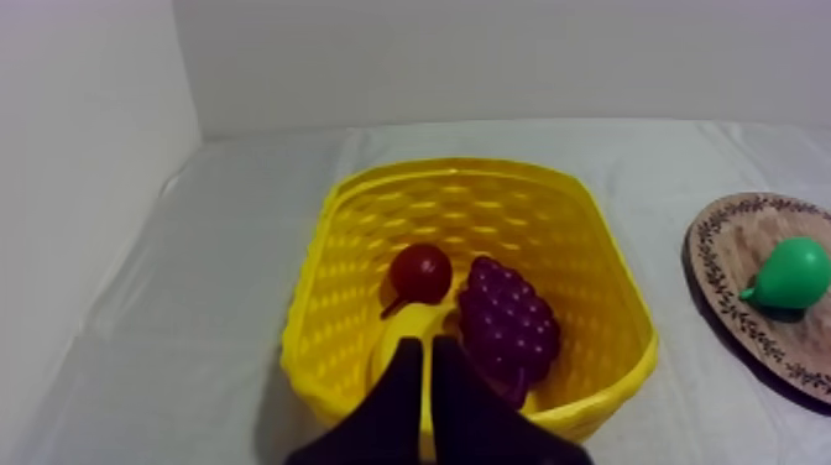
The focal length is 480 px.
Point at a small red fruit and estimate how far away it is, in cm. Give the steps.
Pixel: (421, 272)
Endpoints: (388, 284), (452, 266)
Span in pixels = √((452 - 388)² + (284 - 266)²) = 66 px
Actual span ≈ 5.1 cm
Distance = focal length × actual span / span in pixels = 480 × 5.1 / 66 = 37.1 cm
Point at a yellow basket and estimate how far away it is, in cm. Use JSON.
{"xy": [339, 309], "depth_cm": 31.2}
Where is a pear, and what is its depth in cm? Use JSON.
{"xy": [785, 272], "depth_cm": 32.0}
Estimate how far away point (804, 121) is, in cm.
67.1
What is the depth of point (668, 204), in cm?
48.3
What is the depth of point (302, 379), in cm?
20.8
